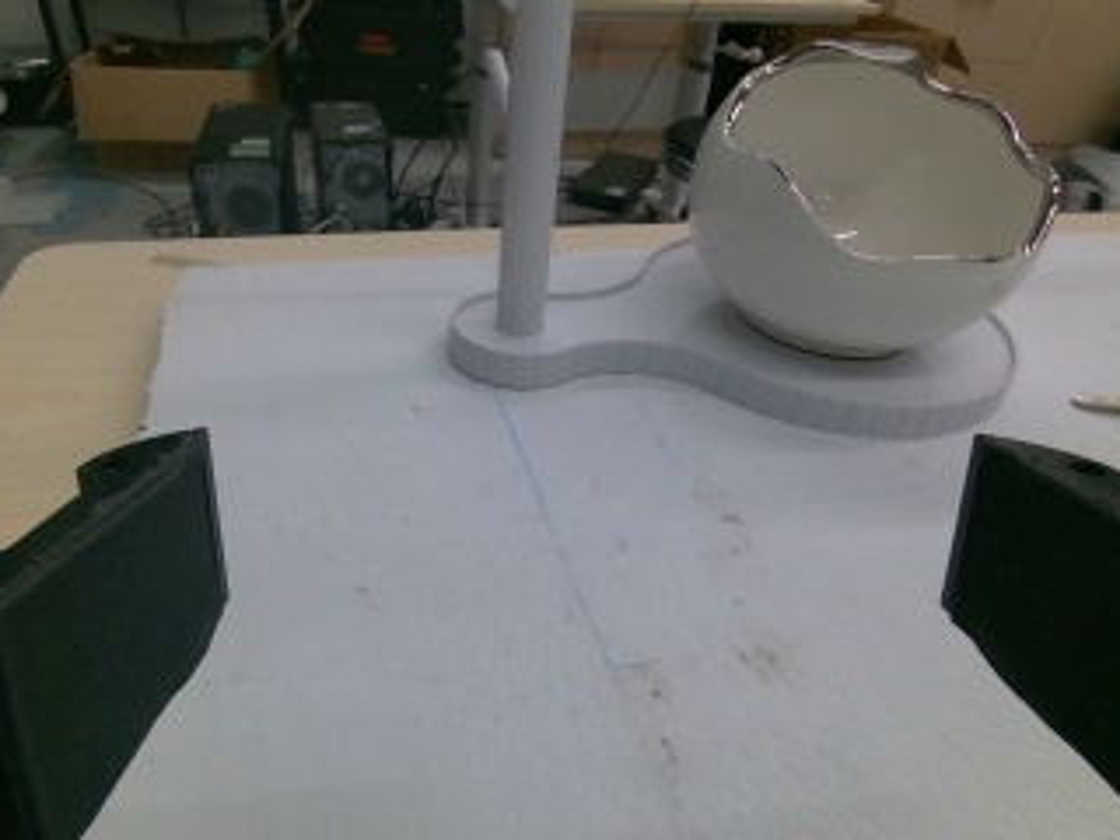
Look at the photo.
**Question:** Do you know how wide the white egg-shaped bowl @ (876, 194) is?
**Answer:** About 12.6 centimetres

